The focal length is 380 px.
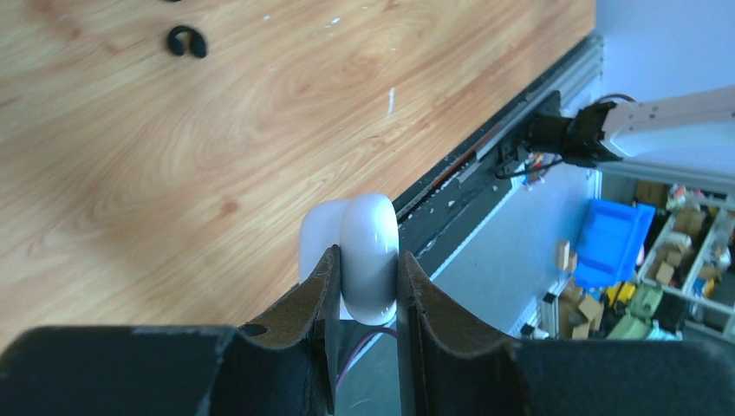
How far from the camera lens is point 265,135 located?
333 millimetres

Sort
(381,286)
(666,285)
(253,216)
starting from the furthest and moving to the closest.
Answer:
(666,285)
(253,216)
(381,286)

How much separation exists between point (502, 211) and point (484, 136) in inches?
6.17

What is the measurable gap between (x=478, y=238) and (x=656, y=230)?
4.627 m

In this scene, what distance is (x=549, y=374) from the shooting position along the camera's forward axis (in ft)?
0.108

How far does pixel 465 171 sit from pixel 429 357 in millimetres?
508

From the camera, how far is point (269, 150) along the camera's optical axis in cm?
33.9

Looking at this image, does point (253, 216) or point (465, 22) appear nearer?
point (253, 216)

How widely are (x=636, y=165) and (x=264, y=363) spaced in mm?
1030

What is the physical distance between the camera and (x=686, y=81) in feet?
2.333

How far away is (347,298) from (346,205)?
40 mm

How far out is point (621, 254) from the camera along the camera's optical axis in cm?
89.9

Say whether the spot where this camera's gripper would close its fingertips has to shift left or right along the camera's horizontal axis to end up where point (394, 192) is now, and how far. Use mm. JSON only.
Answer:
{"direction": "right", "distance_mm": 27}

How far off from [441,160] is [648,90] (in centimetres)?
56.9

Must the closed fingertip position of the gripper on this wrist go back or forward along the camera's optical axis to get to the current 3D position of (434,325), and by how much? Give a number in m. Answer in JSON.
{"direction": "back", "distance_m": 0.072}

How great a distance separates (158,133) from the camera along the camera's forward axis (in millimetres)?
276

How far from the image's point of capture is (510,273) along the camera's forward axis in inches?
29.49

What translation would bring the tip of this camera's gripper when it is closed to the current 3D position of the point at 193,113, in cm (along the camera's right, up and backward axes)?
(-13.8, 9.4, -13.9)

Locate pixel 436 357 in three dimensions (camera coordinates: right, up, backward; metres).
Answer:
(0.011, -0.025, -0.064)

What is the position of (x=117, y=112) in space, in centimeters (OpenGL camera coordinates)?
(-17.7, 6.9, -25.6)

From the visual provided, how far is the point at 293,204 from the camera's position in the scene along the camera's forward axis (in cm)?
37.1

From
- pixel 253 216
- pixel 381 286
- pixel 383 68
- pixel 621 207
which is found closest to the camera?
pixel 381 286

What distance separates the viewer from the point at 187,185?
300 mm

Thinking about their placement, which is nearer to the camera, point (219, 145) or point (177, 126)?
point (177, 126)

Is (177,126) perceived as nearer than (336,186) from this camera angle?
Yes

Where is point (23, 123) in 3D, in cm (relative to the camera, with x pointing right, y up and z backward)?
(-21.4, 5.4, -22.7)

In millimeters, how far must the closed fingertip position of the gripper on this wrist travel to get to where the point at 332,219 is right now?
24
